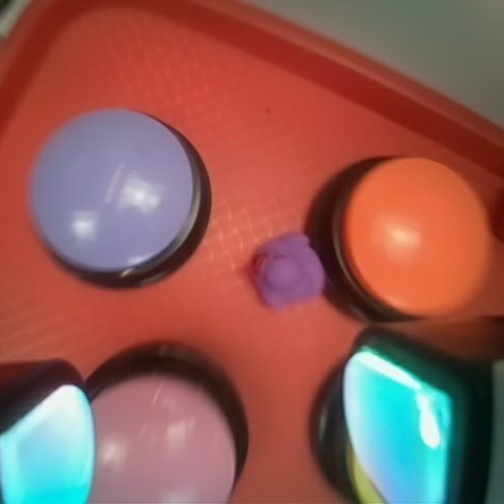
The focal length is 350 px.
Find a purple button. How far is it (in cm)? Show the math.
Location: (111, 195)
Edges: (30, 194), (201, 194)
Span in pixels = 201 − 30 = 171 px
Real span ≈ 7.3 cm
Depth = focal length × real span / span in pixels = 350 × 7.3 / 171 = 14.9 cm
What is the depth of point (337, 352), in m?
0.180
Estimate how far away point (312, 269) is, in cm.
15.9
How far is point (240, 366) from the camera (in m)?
0.176
